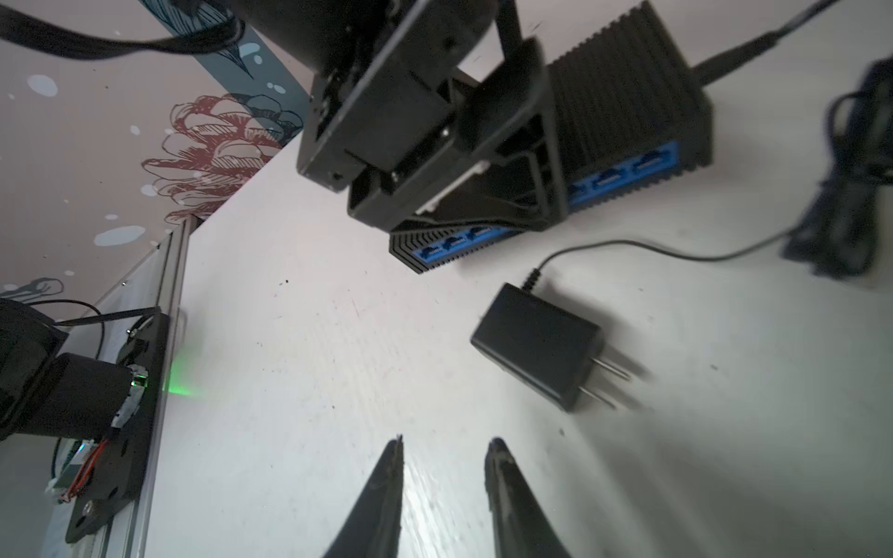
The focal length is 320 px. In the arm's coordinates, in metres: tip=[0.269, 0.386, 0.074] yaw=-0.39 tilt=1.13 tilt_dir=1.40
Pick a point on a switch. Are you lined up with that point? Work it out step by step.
Switch: pixel (623, 96)
Going straight down, the gripper lands at: (500, 471)
Offset right in the picture ≈ 0.082 m
Offset up in the picture ≈ 0.104 m
Picture right, in the arm's axes = (cos(yaw), sin(yaw)) = (cos(-0.39), sin(-0.39)) = (0.925, -0.380)
Picture up, in the arm's axes = (-sin(yaw), cos(yaw)) = (0.380, 0.925)
Move = offset right · picture right + offset up · picture up = 0.082 · (0.925, -0.380) + 0.104 · (0.380, 0.925) = (0.115, 0.065) m
Target = tip + move = (0.269, 0.386) + (0.115, 0.065) = (0.384, 0.451) m
Length of the move = √(0.115² + 0.065²) = 0.132 m
Lined up (within 0.02 m)? 0.132 ≥ 0.02, so no
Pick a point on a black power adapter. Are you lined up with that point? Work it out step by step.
Black power adapter: pixel (536, 338)
Going straight down, the gripper lands at: (500, 471)
Offset right in the picture ≈ 0.029 m
Offset up in the picture ≈ 0.043 m
Picture right, in the arm's axes = (cos(yaw), sin(yaw)) = (cos(-0.39), sin(-0.39)) = (0.925, -0.380)
Picture up, in the arm's axes = (-sin(yaw), cos(yaw)) = (0.380, 0.925)
Move = offset right · picture right + offset up · picture up = 0.029 · (0.925, -0.380) + 0.043 · (0.380, 0.925) = (0.043, 0.029) m
Target = tip + move = (0.269, 0.386) + (0.043, 0.029) = (0.312, 0.415) m
Length of the move = √(0.043² + 0.029²) = 0.052 m
Lined up (within 0.02 m)? 0.052 ≥ 0.02, so no
